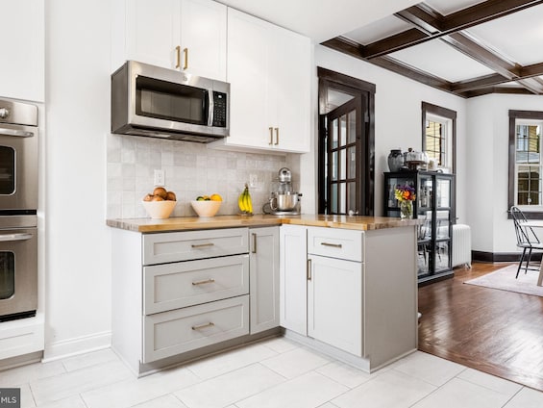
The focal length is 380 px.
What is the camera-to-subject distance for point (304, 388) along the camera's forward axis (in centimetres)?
201

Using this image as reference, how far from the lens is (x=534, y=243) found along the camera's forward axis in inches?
200

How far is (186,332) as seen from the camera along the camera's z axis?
2219mm

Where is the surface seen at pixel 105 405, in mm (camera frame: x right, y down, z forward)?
(-792, 959, 1804)

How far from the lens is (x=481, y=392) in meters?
1.99

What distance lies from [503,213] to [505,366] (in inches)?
172

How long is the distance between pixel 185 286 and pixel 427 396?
139cm

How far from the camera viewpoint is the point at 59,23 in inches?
90.2

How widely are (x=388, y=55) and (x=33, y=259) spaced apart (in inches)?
160

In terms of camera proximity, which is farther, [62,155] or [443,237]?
[443,237]

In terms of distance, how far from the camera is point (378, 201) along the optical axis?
4354mm

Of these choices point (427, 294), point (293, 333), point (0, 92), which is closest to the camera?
point (0, 92)

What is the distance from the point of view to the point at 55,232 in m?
2.28

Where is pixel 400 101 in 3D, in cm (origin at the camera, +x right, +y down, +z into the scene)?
(157, -125, 473)

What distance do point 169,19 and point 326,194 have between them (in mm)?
2118

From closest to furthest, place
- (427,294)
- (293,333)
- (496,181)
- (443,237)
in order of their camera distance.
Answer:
1. (293,333)
2. (427,294)
3. (443,237)
4. (496,181)

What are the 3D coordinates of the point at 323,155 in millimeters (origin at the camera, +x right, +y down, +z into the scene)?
(507, -476, 3779)

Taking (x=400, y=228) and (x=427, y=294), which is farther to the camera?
(x=427, y=294)

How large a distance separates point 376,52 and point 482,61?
4.30ft

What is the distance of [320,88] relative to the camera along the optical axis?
3740 mm

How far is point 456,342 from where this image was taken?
268 centimetres

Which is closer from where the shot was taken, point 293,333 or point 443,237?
point 293,333

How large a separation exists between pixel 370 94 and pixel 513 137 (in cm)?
315
